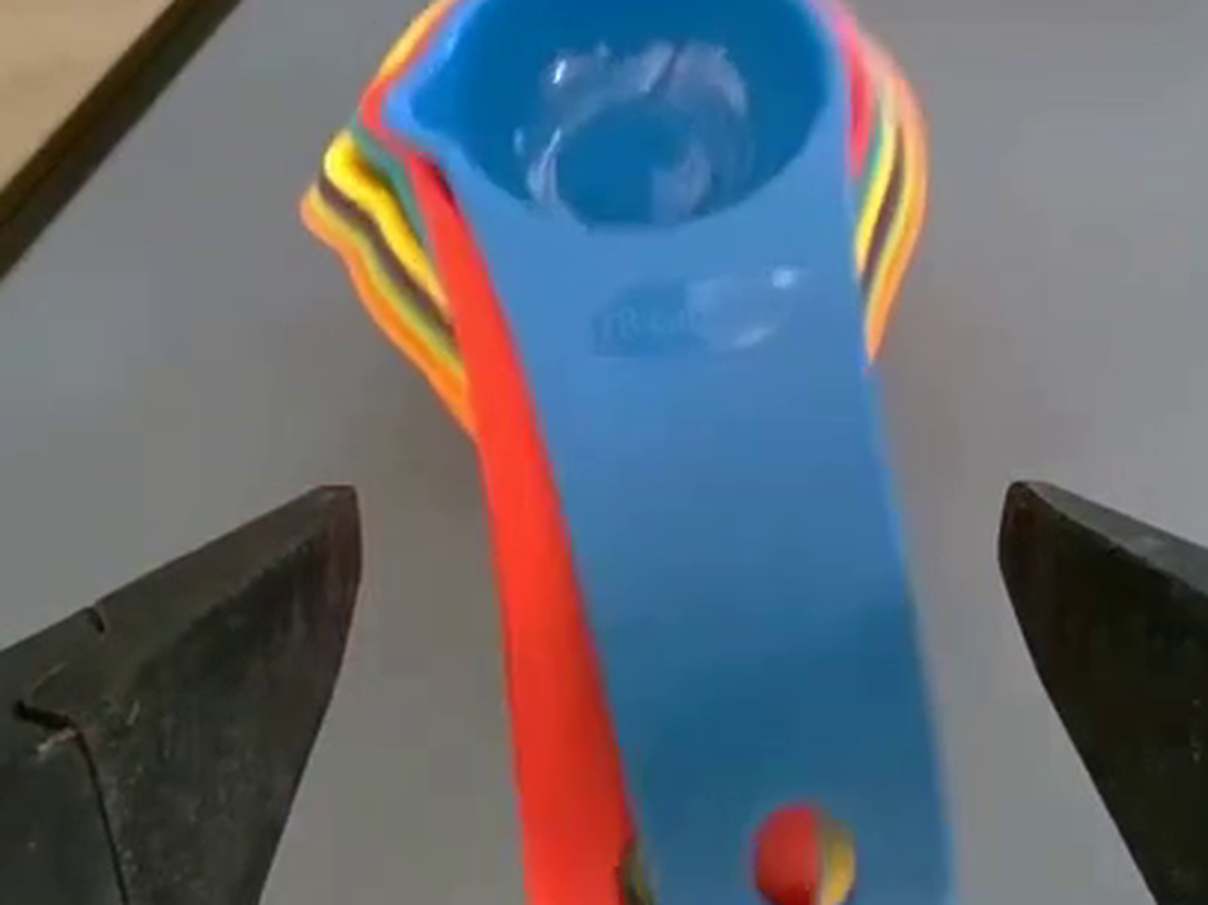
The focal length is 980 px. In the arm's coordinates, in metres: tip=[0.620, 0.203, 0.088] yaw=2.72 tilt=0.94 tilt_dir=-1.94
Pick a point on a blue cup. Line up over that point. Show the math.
Blue cup: pixel (635, 96)
Where the gripper would land: (707, 537)
Error right in the picture ≈ -0.007 m
Error up in the picture ≈ 0.050 m
Picture right, in the arm's axes = (cos(yaw), sin(yaw)) = (cos(2.72), sin(2.72)) = (-0.912, 0.409)
Picture up, in the arm's axes = (-sin(yaw), cos(yaw)) = (-0.409, -0.912)
Move = error right × picture right + error up × picture up = -0.007 × (-0.912, 0.409) + 0.050 × (-0.409, -0.912) = (-0.014, -0.048) m
New position = tip + move = (0.620, 0.203) + (-0.014, -0.048) = (0.606, 0.155) m
Distance to move = √((-0.014)² + (-0.048)²) = 0.050 m
Lined up already (within 0.02 m)? 0.050 ≥ 0.02, so no
